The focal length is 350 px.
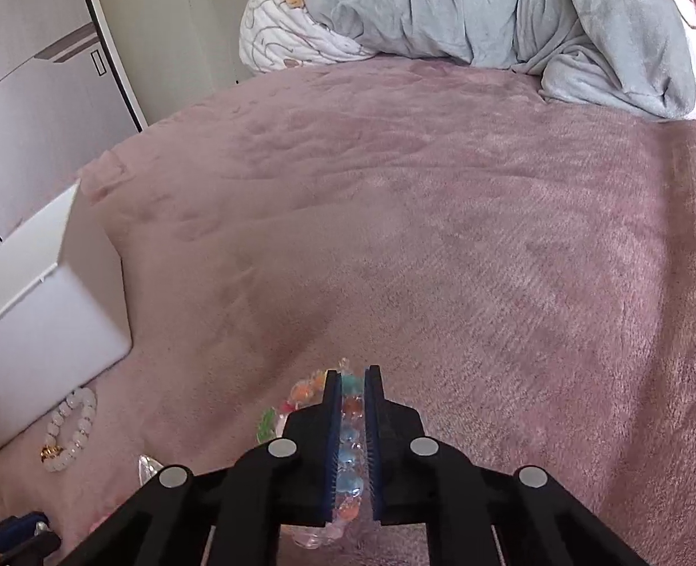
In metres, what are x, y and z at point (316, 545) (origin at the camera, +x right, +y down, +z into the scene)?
(-0.012, 0.098, 0.104)

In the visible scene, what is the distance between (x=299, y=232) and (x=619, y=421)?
9.70 inches

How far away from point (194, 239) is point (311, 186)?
124mm

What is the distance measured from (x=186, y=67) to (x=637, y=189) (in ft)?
8.657

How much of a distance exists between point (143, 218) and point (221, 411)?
0.310m

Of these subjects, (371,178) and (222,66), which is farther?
(222,66)

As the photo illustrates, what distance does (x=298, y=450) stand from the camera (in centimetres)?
8.0

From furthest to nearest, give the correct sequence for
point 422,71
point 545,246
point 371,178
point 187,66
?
point 187,66
point 422,71
point 371,178
point 545,246

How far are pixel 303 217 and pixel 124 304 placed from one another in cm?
17.4

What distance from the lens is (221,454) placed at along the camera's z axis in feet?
0.492

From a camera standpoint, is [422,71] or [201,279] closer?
[201,279]

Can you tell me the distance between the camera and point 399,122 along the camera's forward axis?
1.369ft

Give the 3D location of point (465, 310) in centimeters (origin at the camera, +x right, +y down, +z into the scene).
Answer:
(6.1, 1.4, 17.4)

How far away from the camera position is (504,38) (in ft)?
1.643

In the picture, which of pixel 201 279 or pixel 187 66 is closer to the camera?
pixel 201 279

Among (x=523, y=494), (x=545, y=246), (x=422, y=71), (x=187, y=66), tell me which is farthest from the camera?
(x=187, y=66)

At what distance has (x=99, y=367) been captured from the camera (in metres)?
0.213

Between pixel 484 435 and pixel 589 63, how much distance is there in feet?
1.710

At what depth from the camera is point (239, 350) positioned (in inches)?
7.79

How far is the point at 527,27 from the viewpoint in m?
0.437

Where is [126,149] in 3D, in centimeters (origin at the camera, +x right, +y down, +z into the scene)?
(-42.4, -25.6, 54.0)

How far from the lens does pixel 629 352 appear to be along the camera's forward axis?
0.132 metres

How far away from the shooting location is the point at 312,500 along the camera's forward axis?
0.217 feet
